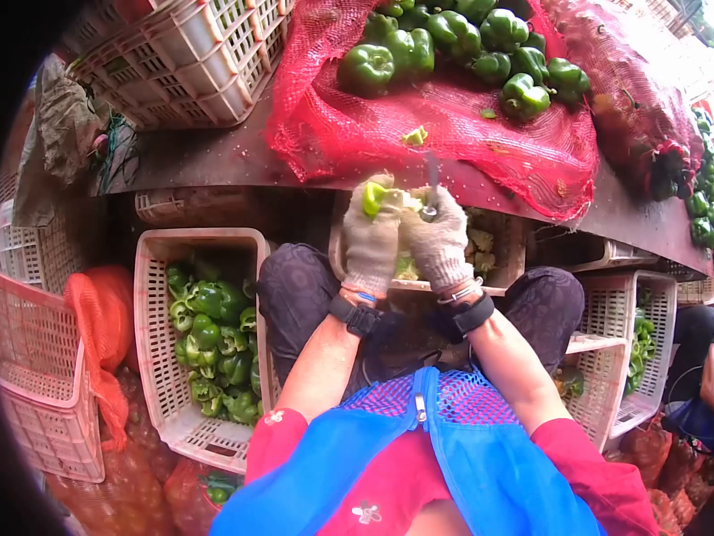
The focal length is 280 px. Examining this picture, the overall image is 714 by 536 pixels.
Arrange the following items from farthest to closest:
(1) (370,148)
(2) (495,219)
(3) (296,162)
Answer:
1. (2) (495,219)
2. (3) (296,162)
3. (1) (370,148)

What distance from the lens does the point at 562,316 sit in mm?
295

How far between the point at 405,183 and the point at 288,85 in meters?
0.22

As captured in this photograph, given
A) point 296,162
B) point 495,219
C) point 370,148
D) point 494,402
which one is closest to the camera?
point 494,402

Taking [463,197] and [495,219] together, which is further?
[495,219]

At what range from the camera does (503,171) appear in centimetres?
38.1

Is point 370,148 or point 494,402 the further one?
point 370,148

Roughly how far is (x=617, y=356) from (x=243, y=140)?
98.0 cm

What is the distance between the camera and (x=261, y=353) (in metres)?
0.45

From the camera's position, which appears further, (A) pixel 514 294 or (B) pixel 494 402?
(A) pixel 514 294

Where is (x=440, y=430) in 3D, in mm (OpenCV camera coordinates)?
(66, 138, 196)

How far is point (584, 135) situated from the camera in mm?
349

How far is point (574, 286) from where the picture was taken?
0.979ft

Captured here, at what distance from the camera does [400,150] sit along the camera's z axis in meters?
0.35

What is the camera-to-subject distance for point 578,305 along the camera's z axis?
29.0cm

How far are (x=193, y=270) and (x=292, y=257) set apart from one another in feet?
1.35

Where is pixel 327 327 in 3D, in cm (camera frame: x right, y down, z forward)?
(-3.5, 6.7, 30.7)

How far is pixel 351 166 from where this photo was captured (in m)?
0.39

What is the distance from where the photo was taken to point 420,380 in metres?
0.26

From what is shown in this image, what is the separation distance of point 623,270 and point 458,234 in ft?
2.15

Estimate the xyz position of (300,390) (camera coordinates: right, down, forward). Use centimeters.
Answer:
(-6.7, 13.4, 27.9)

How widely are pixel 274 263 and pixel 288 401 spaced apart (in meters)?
0.16

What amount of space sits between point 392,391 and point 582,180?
1.491 ft
